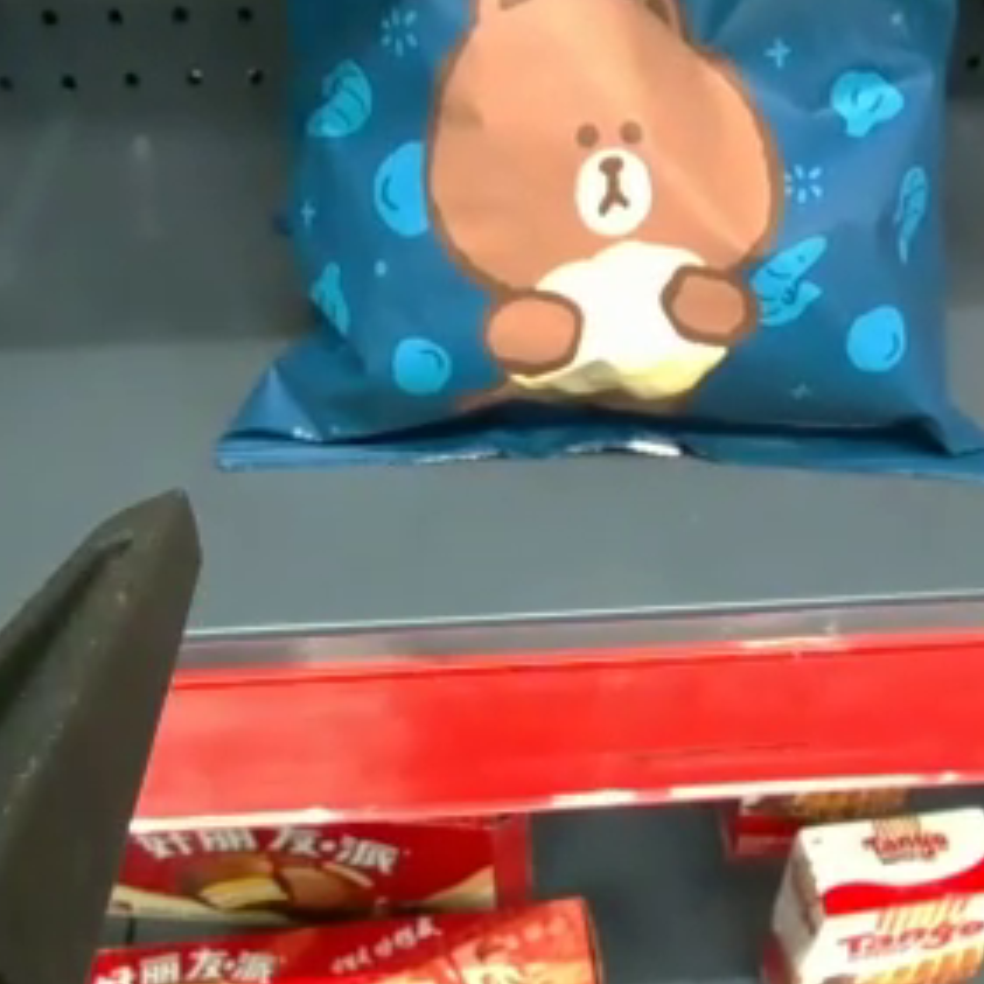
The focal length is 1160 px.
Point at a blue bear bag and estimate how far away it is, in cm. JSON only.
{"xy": [618, 204], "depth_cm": 25.4}
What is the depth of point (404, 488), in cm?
29.6
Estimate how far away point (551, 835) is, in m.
0.655
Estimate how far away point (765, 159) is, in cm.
26.0
